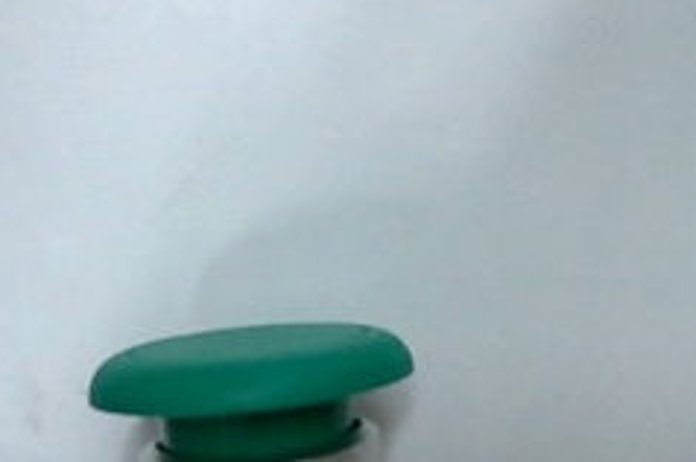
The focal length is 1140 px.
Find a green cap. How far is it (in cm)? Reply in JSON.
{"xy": [252, 396], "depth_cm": 12.3}
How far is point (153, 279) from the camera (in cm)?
16.3
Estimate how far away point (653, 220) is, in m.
0.164
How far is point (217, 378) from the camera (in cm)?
12.4
